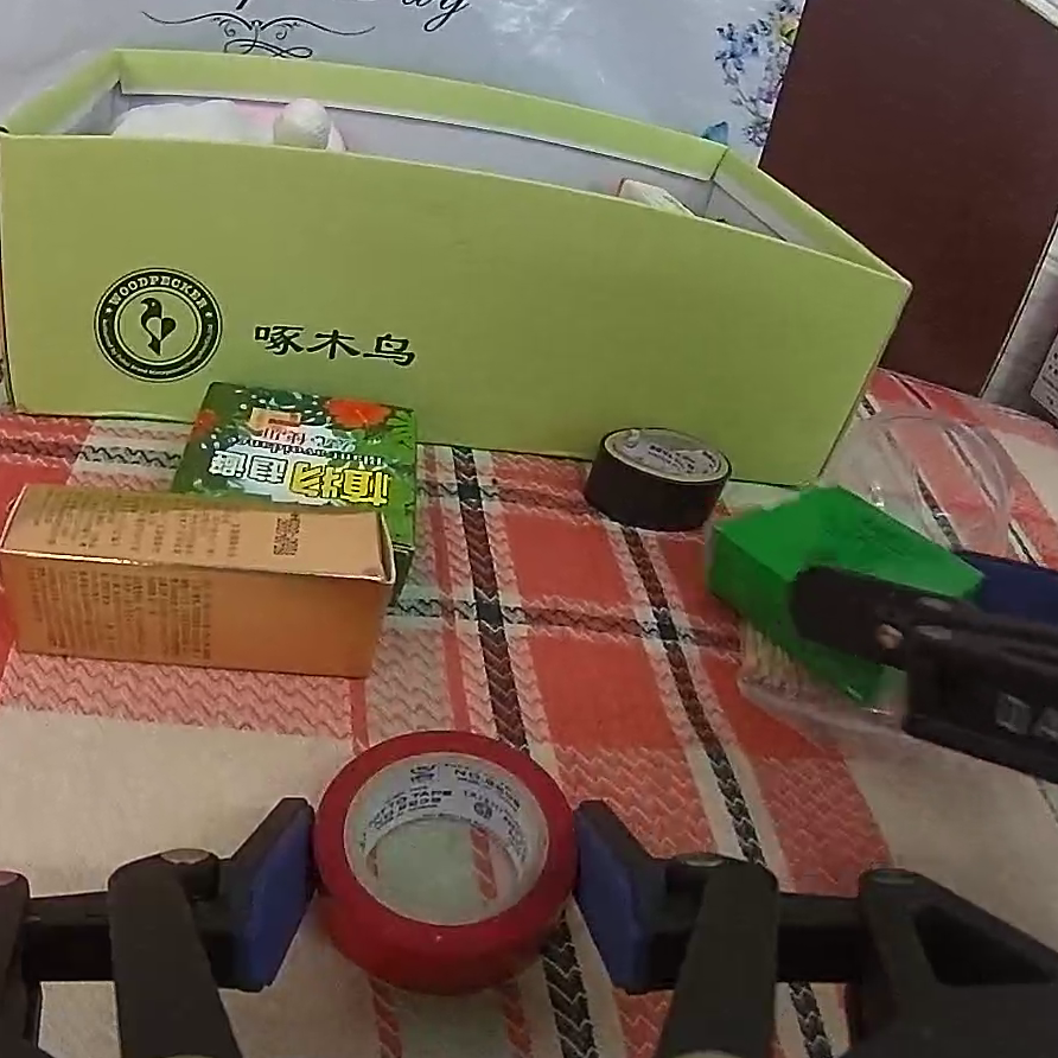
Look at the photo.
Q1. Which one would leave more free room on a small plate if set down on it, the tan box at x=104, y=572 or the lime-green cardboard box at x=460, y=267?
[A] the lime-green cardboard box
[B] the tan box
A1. B

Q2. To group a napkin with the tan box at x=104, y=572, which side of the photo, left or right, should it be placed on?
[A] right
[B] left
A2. B

